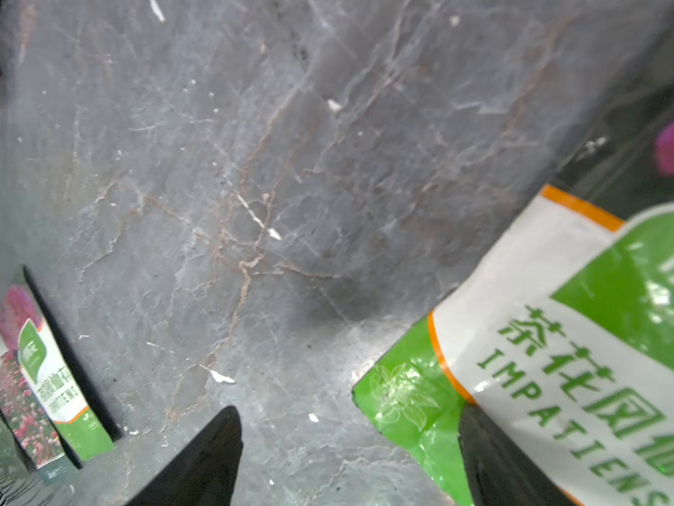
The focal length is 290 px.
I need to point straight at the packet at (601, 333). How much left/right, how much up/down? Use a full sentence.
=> For a straight-on approach to the packet at (601, 333), shift the end effector 0.058 m to the right and 0.042 m up.
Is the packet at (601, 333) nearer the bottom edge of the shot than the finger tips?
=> No.
